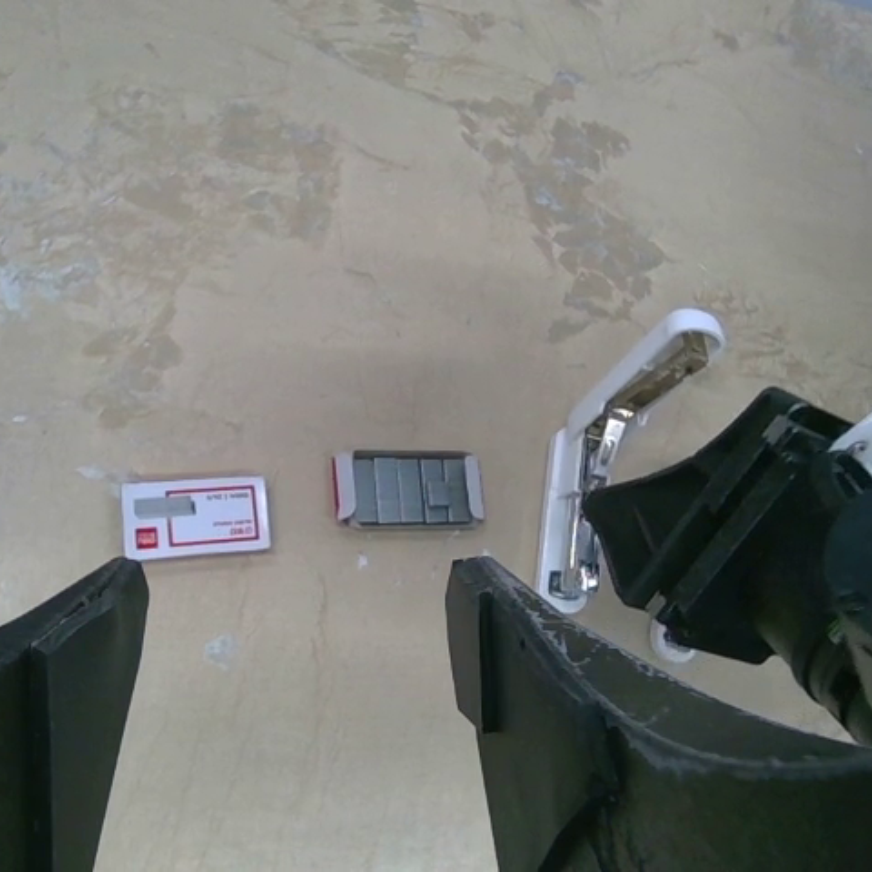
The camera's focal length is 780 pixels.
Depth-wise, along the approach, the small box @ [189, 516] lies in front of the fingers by fourteen centimetres.
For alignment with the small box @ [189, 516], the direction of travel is left.
